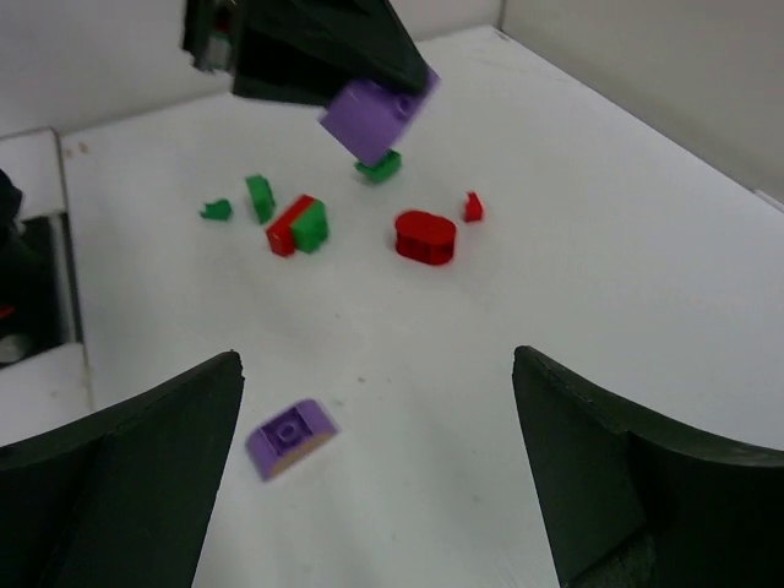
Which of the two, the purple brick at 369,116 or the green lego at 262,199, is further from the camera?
green lego
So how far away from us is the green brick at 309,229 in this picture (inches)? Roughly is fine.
19
